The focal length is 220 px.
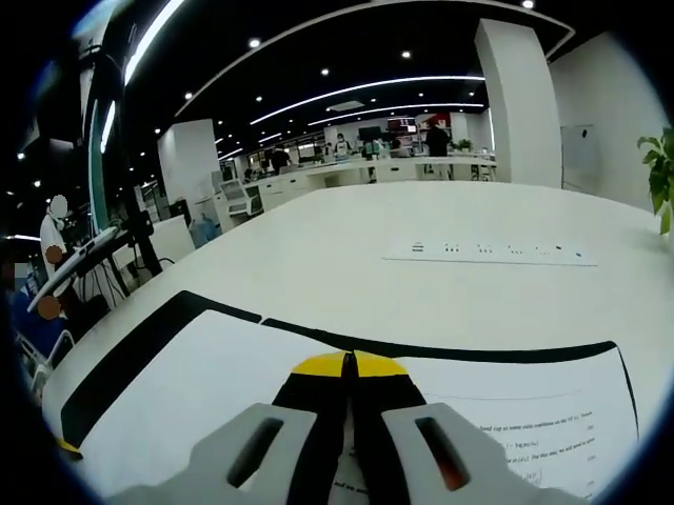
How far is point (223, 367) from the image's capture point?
0.420 feet

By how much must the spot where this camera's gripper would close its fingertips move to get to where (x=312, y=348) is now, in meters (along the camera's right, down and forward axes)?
(-0.026, -0.002, 0.011)

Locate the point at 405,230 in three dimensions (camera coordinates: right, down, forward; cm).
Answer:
(8.9, -4.0, 31.6)

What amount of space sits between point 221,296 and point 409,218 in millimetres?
313

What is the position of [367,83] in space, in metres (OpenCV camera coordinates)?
(0.468, -3.783, 3.702)

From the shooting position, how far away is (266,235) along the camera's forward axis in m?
0.420

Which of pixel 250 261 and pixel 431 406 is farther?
pixel 250 261

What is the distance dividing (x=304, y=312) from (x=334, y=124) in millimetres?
6248

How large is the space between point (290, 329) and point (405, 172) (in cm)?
203.3

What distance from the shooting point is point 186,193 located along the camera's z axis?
11.142 ft

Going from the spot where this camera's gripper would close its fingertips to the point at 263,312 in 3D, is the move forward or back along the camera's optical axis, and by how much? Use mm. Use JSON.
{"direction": "forward", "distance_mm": 66}

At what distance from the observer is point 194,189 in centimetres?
351.4

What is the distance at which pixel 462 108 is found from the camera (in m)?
4.577

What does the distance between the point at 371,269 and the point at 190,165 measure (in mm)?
4781

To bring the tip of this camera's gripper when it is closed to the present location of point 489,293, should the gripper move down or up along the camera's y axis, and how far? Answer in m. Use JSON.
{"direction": "up", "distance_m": 0.032}

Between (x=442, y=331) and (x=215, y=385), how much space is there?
160mm

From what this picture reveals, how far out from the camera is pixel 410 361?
0.113 meters

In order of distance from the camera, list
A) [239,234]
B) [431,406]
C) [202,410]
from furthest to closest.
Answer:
[239,234] > [202,410] > [431,406]

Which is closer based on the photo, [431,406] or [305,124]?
[431,406]

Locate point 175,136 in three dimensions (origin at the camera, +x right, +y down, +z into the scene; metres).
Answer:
(-3.335, -2.402, 2.902)

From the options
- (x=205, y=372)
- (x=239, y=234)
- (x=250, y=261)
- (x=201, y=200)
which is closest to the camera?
(x=205, y=372)

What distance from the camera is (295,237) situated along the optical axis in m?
0.373

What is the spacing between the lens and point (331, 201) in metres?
0.612

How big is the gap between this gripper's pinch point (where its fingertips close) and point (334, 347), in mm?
17

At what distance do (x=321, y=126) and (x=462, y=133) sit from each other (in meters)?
3.937

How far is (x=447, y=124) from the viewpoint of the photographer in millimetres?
5003

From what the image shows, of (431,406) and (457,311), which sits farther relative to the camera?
(457,311)
